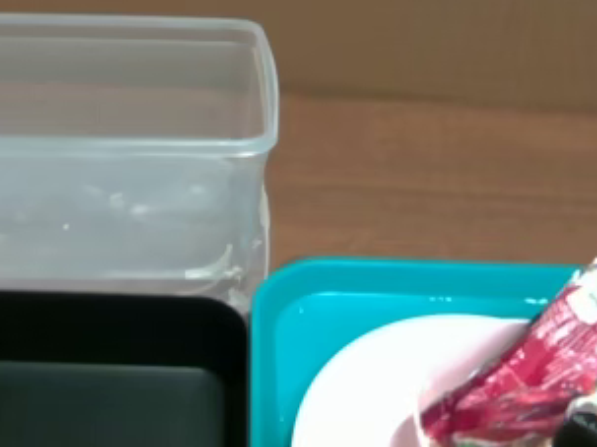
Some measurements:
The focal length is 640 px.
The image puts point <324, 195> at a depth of 47.1 centimetres.
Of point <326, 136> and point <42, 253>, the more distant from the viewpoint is point <326, 136>.
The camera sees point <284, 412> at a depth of 30.5 centimetres.
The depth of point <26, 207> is 32.3 centimetres.
